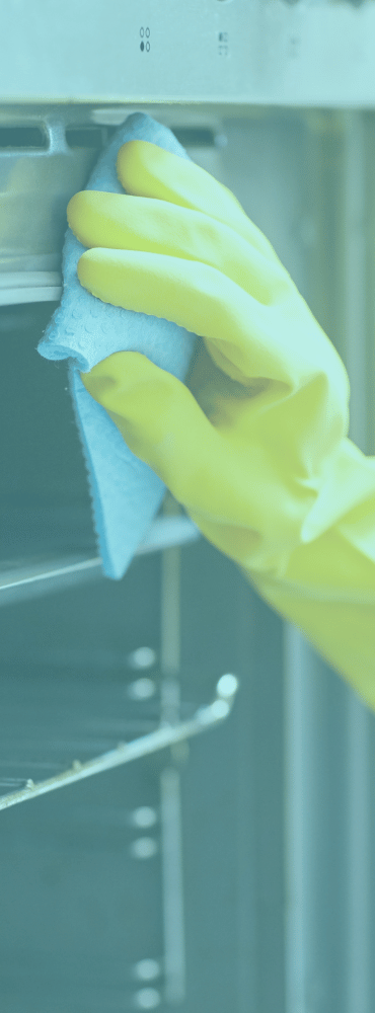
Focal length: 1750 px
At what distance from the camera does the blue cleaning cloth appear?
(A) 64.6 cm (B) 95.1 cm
A
